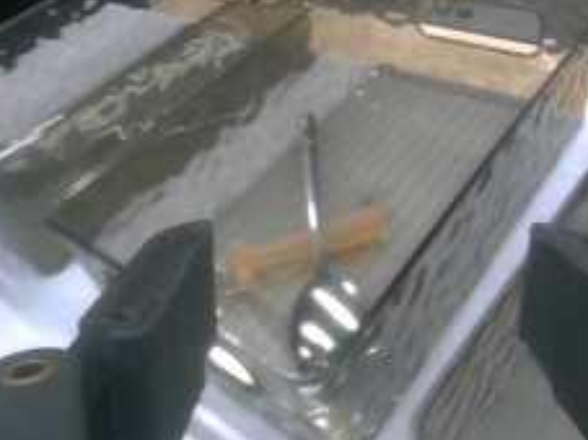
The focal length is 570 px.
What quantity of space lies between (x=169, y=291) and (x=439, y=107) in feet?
1.053

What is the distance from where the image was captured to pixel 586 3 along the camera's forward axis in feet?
0.951

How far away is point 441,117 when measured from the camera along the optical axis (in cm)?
35.7

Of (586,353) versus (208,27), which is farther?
(208,27)

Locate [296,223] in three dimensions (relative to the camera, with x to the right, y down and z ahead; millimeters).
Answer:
(2, 2, 316)

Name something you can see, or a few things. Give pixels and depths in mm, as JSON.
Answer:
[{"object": "metal spoon", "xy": [319, 288], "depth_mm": 278}]

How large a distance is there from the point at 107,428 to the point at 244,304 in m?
0.217

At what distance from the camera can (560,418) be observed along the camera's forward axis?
21.6 cm

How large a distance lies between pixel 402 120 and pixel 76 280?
22.1cm

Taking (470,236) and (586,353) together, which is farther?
(470,236)

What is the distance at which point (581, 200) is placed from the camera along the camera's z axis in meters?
0.207

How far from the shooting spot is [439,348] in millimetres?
248

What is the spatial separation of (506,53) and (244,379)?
10.15 inches

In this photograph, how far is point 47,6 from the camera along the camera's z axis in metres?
0.420

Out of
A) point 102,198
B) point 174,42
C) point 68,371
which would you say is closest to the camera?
point 68,371

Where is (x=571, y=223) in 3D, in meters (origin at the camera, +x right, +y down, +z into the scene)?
(0.104, 0.001, 0.206)

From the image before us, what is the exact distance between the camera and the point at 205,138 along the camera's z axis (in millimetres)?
306

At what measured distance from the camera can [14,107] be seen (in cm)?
42.6
